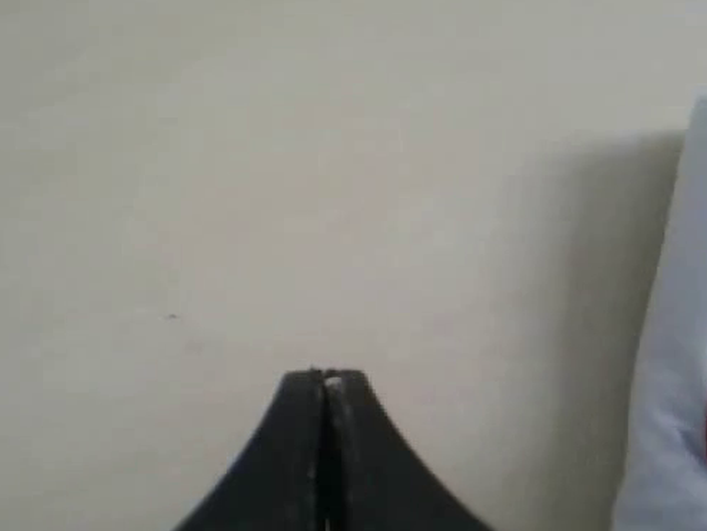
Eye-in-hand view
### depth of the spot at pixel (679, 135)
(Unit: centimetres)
35.0

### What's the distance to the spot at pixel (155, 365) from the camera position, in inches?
12.3

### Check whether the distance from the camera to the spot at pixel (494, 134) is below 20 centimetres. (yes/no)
no

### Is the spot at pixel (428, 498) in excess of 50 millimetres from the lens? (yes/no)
yes

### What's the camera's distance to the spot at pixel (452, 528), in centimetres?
7.3

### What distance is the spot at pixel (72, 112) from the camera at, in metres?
0.342

